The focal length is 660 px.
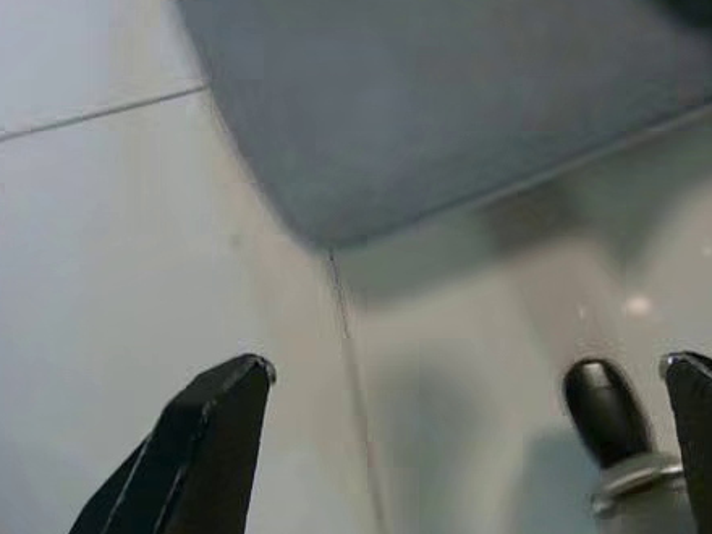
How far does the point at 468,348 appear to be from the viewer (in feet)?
2.137

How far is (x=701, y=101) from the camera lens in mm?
275

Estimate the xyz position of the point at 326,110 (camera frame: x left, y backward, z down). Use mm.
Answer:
(12, -305, -70)

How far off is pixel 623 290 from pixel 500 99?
38.8 centimetres

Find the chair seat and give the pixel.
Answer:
(436, 70)

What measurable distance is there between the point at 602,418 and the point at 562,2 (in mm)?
401

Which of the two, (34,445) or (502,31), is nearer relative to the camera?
(502,31)

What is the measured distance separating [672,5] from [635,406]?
40.2cm

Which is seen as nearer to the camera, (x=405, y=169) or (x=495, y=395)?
(x=405, y=169)

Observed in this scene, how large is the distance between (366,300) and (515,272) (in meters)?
0.153

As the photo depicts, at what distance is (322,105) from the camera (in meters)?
0.305

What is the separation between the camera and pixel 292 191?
0.314m

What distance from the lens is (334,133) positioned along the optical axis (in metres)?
0.305

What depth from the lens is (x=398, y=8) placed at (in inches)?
11.53

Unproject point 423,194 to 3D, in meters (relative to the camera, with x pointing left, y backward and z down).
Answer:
(-0.031, -0.306, -0.033)

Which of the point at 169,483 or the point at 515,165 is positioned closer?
the point at 169,483

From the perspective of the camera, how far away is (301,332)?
0.710 metres

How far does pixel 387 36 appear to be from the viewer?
295 millimetres
